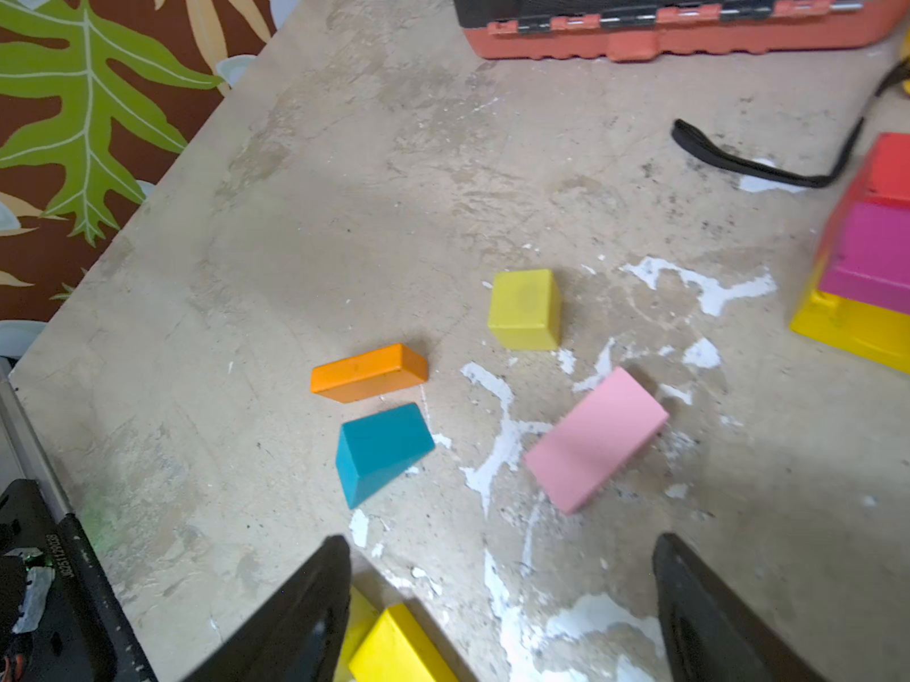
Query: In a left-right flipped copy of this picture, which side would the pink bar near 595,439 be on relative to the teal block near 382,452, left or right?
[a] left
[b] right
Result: a
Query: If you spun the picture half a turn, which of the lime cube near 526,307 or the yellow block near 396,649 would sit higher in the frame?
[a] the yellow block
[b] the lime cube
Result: a
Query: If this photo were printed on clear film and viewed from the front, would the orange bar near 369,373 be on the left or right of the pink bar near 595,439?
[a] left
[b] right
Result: a
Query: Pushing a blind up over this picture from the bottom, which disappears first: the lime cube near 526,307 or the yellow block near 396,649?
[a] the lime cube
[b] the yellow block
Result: b
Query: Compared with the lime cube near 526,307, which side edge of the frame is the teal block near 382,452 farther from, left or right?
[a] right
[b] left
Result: a
